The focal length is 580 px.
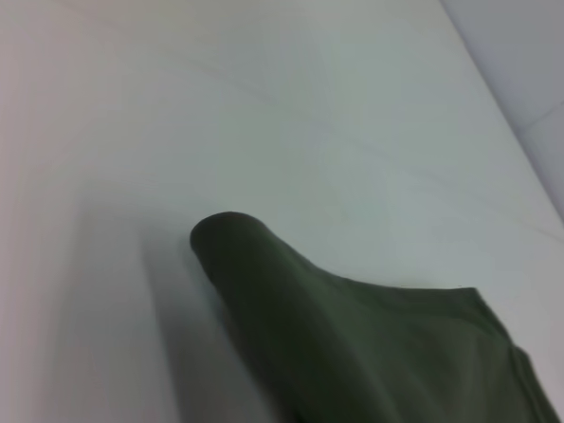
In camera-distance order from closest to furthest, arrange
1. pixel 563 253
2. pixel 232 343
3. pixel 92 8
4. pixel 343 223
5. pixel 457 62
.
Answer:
pixel 232 343
pixel 92 8
pixel 343 223
pixel 563 253
pixel 457 62

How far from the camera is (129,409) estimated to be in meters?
0.205

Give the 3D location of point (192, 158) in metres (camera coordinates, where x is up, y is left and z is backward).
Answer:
(0.029, 0.048, -0.312)

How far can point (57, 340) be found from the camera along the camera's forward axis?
20.1cm

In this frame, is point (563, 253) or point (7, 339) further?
point (563, 253)

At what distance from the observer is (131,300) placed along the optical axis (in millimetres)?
231

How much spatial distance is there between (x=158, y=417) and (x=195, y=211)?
0.109 metres

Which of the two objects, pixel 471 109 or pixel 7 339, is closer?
pixel 7 339

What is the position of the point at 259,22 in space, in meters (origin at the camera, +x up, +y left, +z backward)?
(0.153, 0.018, -0.469)

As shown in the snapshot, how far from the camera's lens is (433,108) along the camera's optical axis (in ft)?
2.294

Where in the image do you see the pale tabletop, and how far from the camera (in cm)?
[260,106], 39.6 cm

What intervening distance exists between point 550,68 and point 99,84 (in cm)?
81.6

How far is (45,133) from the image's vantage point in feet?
0.816

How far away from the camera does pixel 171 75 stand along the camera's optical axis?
33.9cm

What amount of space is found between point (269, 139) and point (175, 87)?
0.074 m

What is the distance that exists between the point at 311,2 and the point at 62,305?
46.0 cm

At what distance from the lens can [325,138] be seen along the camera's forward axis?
44.0 cm

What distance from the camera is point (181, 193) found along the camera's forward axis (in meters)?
0.290

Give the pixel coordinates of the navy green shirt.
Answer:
[374,353]
